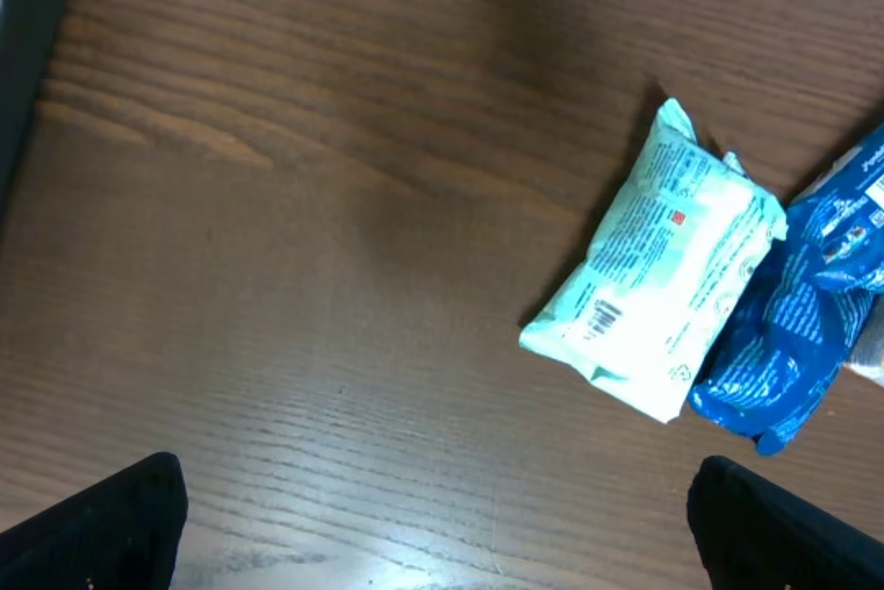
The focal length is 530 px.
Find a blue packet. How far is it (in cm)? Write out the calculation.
Position in the image: (868, 212)
Opposite edges: (787, 233), (875, 293)
Size in pixels = sqrt((875 - 787)^2 + (293 - 233)^2) = 107 px
Physical size: about 5.1 cm
Distance from the camera = focal length * physical size / size in pixels = 530 * 5.1 / 107 = 25.3 cm
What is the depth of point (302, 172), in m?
0.260
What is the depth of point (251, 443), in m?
0.259
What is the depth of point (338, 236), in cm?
26.1
